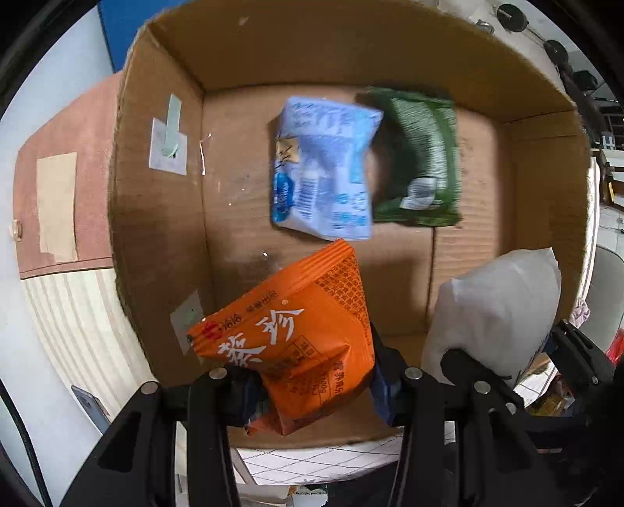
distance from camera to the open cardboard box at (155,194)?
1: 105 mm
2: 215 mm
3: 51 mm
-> 1
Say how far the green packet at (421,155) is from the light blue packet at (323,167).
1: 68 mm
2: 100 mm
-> 1
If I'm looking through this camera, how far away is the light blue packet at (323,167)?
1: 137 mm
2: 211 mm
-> 1
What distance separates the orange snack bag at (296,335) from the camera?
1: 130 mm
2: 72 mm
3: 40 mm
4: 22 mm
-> 2
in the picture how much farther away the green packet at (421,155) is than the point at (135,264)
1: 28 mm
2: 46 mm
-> 2
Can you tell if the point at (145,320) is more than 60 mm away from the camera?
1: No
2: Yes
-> 2
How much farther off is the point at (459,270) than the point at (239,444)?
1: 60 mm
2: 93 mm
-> 2
